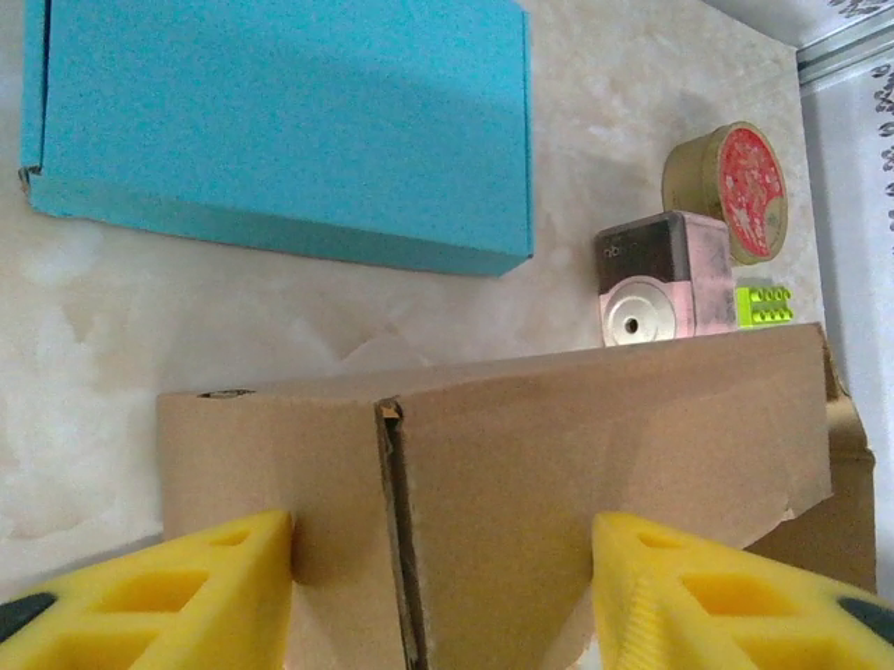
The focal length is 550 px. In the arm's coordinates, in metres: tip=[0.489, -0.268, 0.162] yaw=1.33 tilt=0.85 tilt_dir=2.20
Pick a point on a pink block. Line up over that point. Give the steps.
Pink block: pixel (667, 277)
Spot straight below the gripper: (442, 540)
Offset right in the image ≈ 0.209 m
Offset up in the image ≈ 0.099 m
Image right, in the arm's axes = (cos(yaw), sin(yaw)) = (cos(1.33), sin(1.33)) = (0.238, 0.971)
Image up, in the arm's axes = (-sin(yaw), cos(yaw)) = (-0.971, 0.238)
Move = offset right × image right + offset up × image up = 0.209 × (0.238, 0.971) + 0.099 × (-0.971, 0.238) = (-0.046, 0.227) m
Goal = tip + move = (0.489, -0.268) + (-0.046, 0.227) = (0.443, -0.041) m
Distance to move = √((-0.046)² + 0.227²) = 0.232 m
Lined up before the move (within 0.02 m)? 0.232 ≥ 0.02, so no
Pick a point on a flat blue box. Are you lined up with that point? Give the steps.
Flat blue box: pixel (280, 126)
Spot straight below the gripper: (442, 540)
Offset right in the image ≈ 0.003 m
Offset up in the image ≈ 0.125 m
Image right, in the arm's axes = (cos(yaw), sin(yaw)) = (cos(1.33), sin(1.33)) = (0.238, 0.971)
Image up, in the arm's axes = (-sin(yaw), cos(yaw)) = (-0.971, 0.238)
Move = offset right × image right + offset up × image up = 0.003 × (0.238, 0.971) + 0.125 × (-0.971, 0.238) = (-0.121, 0.033) m
Goal = tip + move = (0.489, -0.268) + (-0.121, 0.033) = (0.368, -0.235) m
Distance to move = √((-0.121)² + 0.033²) = 0.125 m
Lined up (within 0.02 m)? 0.125 ≥ 0.02, so no
